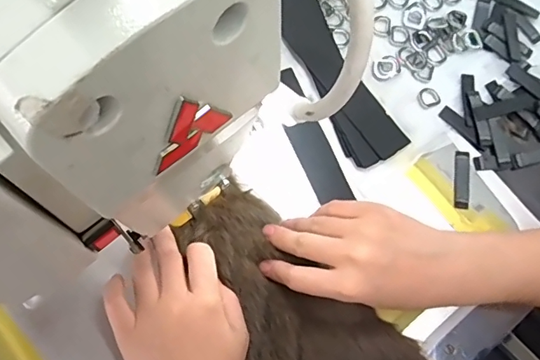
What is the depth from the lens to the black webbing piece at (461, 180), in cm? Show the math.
Opposite edges: (462, 151), (460, 209)
Real span parallel to the image plane: about 4.9 cm
Span in pixels = sqrt((462 - 460)^2 + (209 - 151)^2) = 58 px
Focal length: about 470 px
Depth = focal length * real span / span in pixels = 470 * 4.9 / 58 = 39.7 cm
